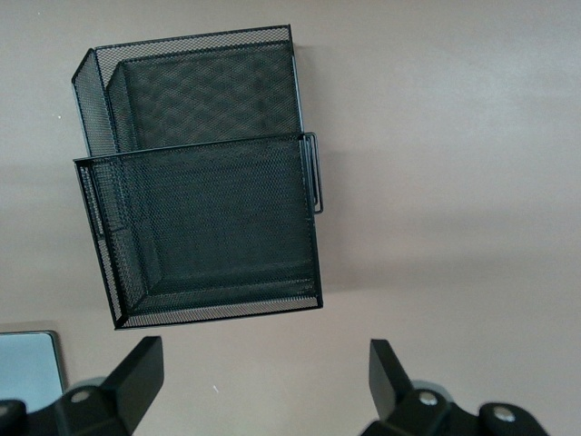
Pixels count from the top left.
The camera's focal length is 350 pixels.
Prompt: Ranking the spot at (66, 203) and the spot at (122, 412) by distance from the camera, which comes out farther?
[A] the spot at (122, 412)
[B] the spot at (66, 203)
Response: B

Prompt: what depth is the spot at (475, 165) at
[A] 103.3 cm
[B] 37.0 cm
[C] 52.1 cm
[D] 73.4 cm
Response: C

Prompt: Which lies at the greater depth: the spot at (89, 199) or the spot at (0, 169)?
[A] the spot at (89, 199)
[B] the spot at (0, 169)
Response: B

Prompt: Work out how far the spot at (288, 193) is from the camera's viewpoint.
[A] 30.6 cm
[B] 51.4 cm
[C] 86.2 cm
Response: B

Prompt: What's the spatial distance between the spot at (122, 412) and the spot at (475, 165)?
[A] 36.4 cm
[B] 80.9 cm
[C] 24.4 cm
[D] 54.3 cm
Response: D

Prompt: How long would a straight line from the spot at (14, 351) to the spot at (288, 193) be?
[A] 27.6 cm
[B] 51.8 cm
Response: B

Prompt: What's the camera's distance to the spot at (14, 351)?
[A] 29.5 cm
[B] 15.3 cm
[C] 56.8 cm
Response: C

